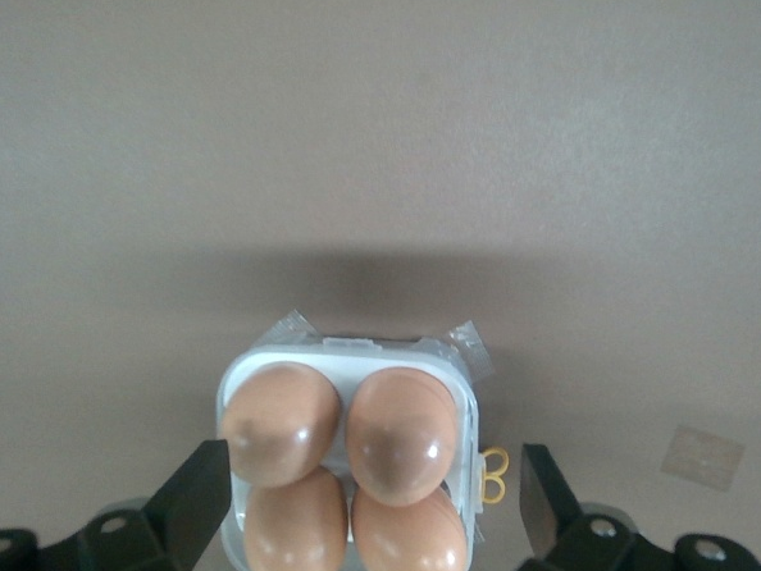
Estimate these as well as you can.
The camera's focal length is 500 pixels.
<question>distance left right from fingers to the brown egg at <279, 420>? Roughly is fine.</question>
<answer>4 cm left.</answer>
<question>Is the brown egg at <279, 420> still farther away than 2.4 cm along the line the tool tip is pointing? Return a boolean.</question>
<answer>False</answer>
